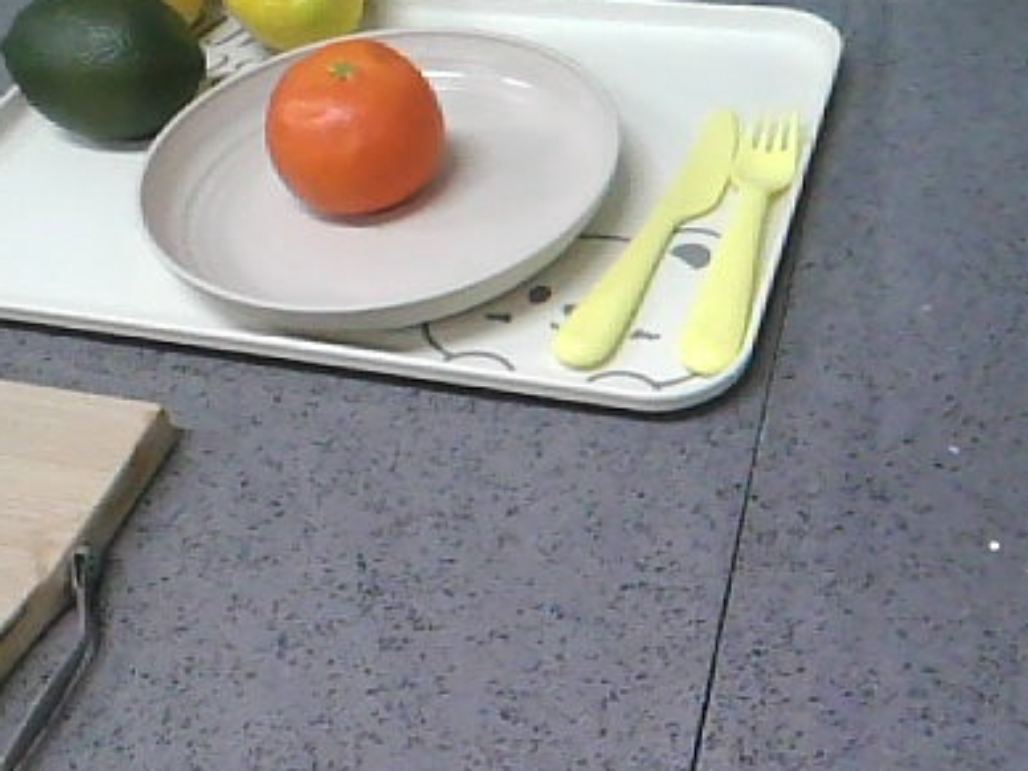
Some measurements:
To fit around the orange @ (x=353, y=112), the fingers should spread 69 millimetres.
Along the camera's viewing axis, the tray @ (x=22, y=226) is 568 millimetres out.
